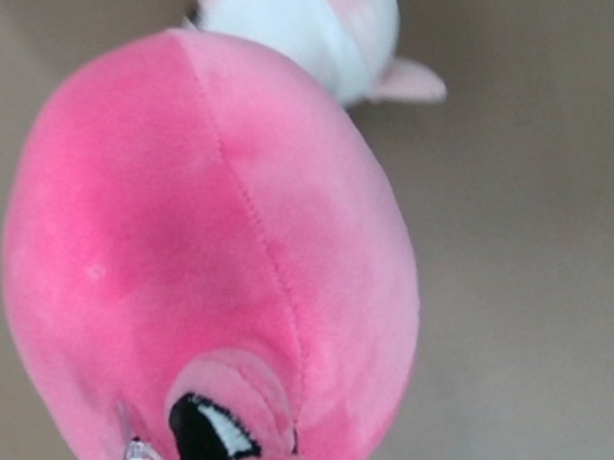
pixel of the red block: not visible
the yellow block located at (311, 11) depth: no yellow block in this image
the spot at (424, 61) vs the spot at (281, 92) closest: the spot at (281, 92)
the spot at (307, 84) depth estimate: 0.200 m
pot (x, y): no pot in this image
